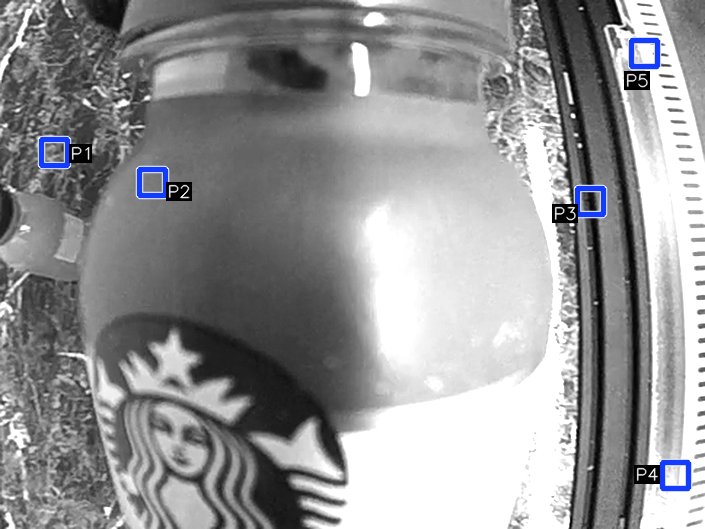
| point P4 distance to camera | 0.299 m |
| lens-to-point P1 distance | 0.408 m |
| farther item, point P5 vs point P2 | Point P5 |
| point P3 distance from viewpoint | 0.350 m |
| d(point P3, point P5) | 0.151 m |
